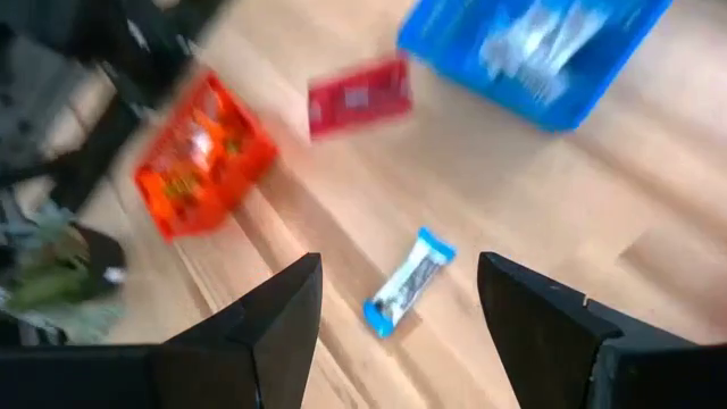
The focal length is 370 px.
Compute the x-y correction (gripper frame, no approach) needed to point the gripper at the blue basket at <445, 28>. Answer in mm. The alignment correction needed for the blue basket at <445, 28> in gripper coordinates is 52 mm right and 86 mm up.
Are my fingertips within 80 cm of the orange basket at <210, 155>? Yes.
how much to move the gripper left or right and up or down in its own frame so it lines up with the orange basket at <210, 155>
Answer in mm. In the gripper's own frame, pointing the fingers straight at the orange basket at <210, 155> calls for a shift of 171 mm left and 26 mm down.
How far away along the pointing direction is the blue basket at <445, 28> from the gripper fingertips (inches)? The axial distance from the jaws to the blue basket at <445, 28> is 9.9 in.
